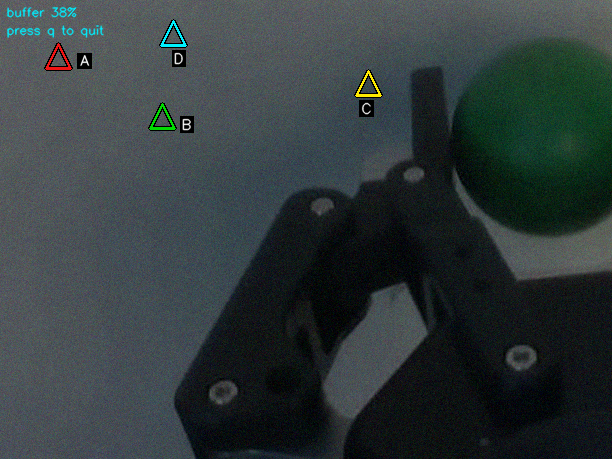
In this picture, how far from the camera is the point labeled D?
29.6cm

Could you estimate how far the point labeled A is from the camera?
30.4cm

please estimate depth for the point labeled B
31.3cm

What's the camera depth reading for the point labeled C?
29.9cm

